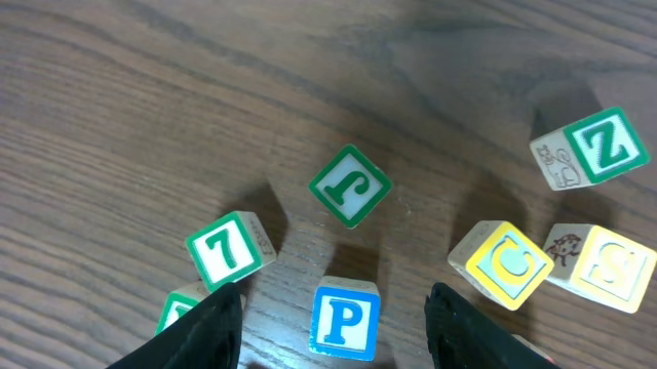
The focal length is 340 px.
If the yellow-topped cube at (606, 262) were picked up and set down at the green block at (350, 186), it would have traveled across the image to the left.
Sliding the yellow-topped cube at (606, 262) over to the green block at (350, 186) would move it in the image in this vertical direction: up.
